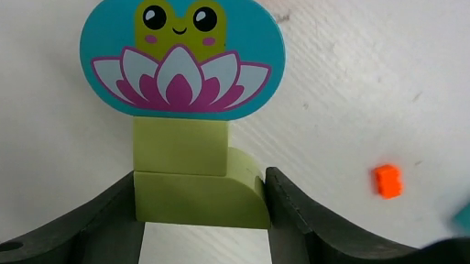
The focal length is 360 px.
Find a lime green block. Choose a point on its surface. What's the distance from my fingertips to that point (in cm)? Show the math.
Where the fingertips would meet: at (206, 175), depth ≈ 14.9 cm
Lime green block: at (228, 200), depth ≈ 12.0 cm
Ahead = object depth - fingertip depth = 12.0 - 14.9 = -2.9 cm
Right of the fingertips ≈ 0.8 cm
Down from the fingertips ≈ 0.4 cm
Total distance = √(ahead² + right² + down²) = √((-2.9)² + 0.8² + 0.4²) = 3.0 cm
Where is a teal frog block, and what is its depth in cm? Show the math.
Position in the image: (167, 52)
Edge pixels: (80, 44), (284, 51)
Apparent span = √((284 - 80)² + (51 - 44)²) = 204 px
Real span ≈ 5.6 cm
Distance from the camera = focal length · real span / apparent span = 360 · 5.6 / 204 = 9.9 cm
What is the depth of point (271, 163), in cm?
19.1
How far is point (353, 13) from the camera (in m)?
0.179
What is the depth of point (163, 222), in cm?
12.4
